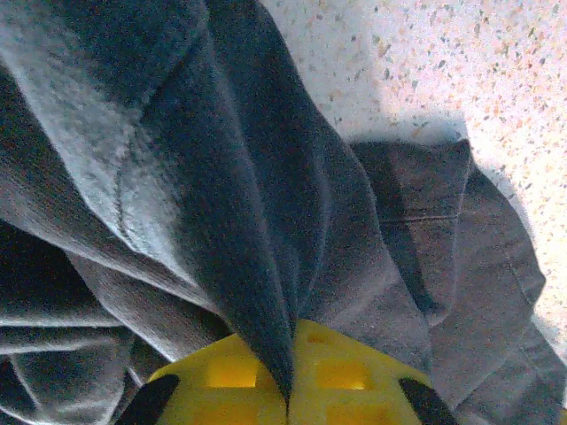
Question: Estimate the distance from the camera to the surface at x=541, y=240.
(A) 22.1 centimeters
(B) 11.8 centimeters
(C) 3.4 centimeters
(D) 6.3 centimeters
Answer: A

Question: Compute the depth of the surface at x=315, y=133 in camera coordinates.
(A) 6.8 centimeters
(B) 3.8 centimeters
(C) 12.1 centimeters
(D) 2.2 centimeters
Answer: C

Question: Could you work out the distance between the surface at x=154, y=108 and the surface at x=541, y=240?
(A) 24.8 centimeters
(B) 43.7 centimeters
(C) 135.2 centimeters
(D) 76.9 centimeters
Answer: A

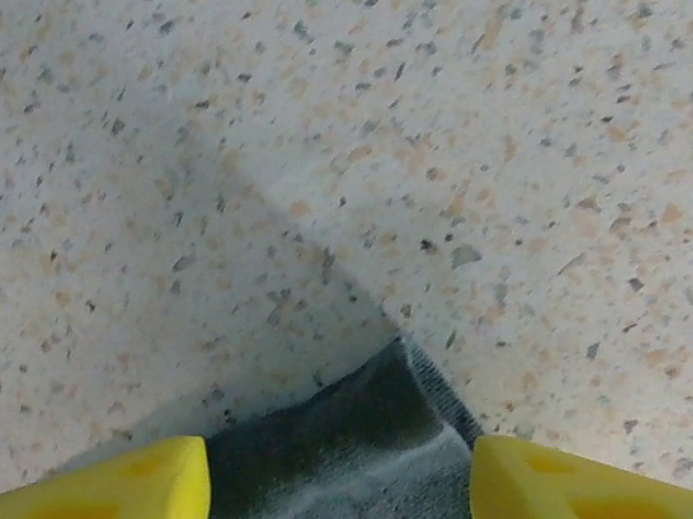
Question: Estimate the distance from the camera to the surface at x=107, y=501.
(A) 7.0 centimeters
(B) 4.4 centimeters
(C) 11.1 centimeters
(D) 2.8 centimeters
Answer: A

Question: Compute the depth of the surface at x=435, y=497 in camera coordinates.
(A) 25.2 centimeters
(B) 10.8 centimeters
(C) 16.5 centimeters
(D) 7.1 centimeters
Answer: B

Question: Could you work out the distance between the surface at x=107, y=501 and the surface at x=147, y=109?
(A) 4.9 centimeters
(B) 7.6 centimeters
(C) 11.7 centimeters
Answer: B

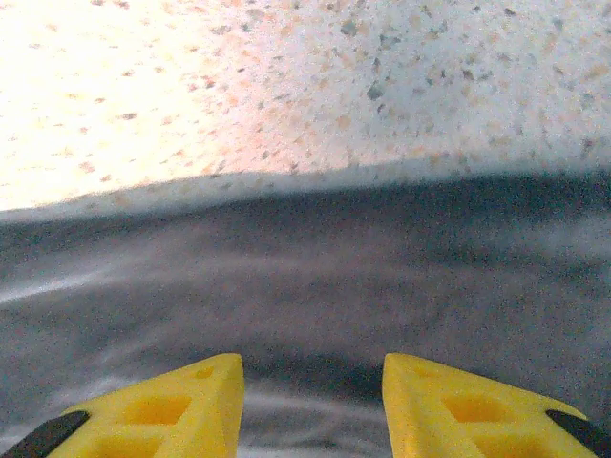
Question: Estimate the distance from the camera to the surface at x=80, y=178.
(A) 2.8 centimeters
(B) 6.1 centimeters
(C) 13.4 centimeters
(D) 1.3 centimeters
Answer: C

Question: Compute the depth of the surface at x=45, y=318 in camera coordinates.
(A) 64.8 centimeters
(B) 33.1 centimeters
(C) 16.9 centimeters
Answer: C

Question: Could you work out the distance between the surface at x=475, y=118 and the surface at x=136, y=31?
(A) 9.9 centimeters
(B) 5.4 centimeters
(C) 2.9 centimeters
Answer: A

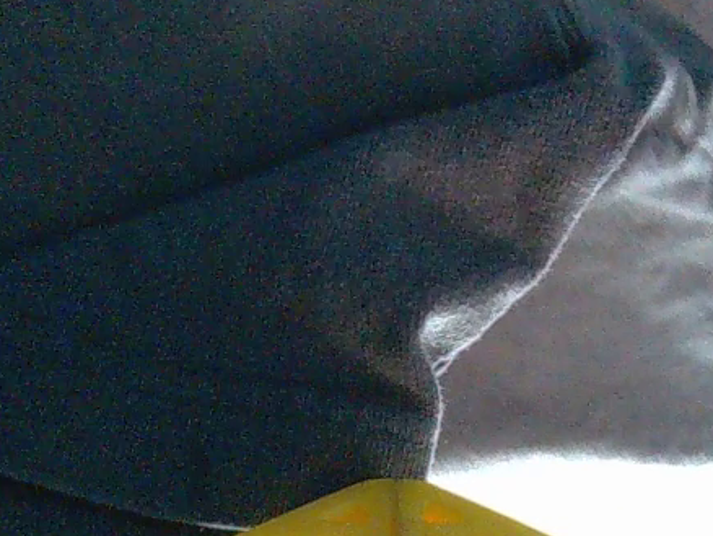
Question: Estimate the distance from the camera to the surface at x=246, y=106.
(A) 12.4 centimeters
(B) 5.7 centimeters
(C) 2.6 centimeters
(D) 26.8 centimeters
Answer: A

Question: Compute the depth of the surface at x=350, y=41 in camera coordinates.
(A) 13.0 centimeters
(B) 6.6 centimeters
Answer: A

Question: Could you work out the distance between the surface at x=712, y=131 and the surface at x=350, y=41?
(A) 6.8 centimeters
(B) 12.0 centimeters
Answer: B

